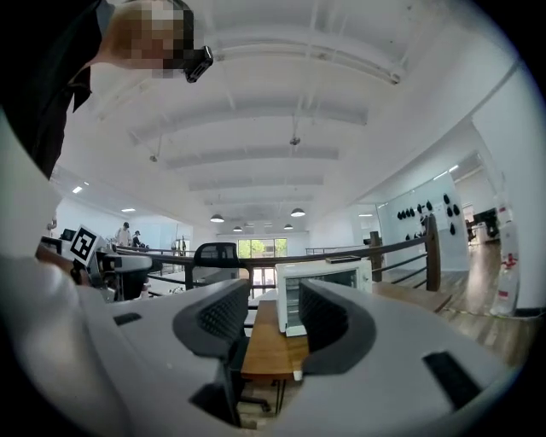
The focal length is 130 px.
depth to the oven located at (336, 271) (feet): 1.5
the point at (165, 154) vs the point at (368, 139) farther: point at (165, 154)
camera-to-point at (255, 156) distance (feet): 11.3
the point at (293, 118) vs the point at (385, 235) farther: point at (385, 235)
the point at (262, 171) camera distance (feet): 13.6
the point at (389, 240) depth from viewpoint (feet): 11.1
